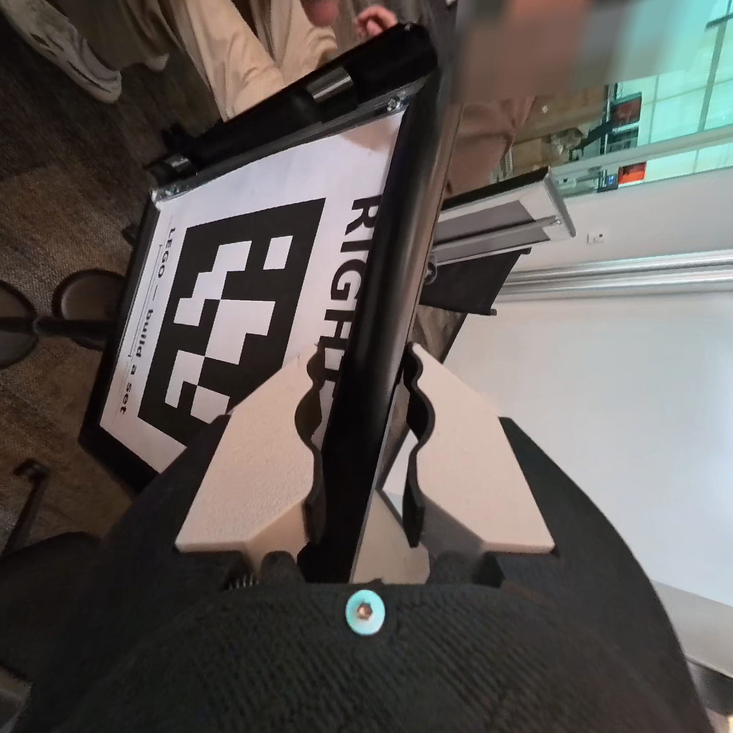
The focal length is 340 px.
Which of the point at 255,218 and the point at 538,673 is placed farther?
the point at 255,218

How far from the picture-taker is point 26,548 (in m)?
0.59

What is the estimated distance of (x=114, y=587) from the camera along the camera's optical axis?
0.06 metres

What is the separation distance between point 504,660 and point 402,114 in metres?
0.18

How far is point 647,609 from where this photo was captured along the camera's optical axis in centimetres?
5.3

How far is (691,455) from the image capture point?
1.83 metres

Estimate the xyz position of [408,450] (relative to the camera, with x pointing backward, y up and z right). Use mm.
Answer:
(-2584, -645, 331)

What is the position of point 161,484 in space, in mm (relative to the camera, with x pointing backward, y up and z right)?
(-72, -26, -44)

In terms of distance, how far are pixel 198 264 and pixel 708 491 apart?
7.996 ft

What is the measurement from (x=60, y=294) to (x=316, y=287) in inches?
46.63

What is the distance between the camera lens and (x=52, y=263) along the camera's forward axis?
97.1 cm

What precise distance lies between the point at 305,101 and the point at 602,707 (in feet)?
0.82

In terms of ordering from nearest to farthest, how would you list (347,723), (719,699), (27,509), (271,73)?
(347,723) → (271,73) → (27,509) → (719,699)

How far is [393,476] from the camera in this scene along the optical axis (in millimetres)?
2457

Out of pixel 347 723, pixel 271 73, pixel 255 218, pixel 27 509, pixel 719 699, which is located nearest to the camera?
pixel 347 723

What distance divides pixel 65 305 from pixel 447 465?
127.6cm

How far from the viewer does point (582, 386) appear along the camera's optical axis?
2.39 meters

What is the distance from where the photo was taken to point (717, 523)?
5.189ft

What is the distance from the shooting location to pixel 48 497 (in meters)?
0.99

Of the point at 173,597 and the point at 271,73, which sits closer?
the point at 173,597

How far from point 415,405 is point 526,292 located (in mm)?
3528

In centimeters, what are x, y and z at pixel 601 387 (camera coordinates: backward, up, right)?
(-233.0, -15.0, 162.0)

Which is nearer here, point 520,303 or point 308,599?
point 308,599
